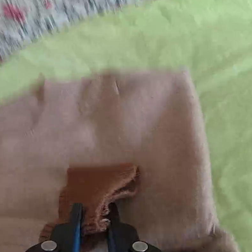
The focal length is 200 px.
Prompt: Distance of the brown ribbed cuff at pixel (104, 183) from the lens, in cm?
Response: 13.7 cm

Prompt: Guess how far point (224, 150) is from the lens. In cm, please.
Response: 14.5 cm

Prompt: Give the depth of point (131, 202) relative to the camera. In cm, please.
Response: 13.0 cm

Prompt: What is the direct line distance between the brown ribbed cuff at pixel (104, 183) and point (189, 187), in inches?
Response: 2.4 in

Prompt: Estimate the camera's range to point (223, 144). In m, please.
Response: 0.149 m

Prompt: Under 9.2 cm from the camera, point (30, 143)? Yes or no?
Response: no

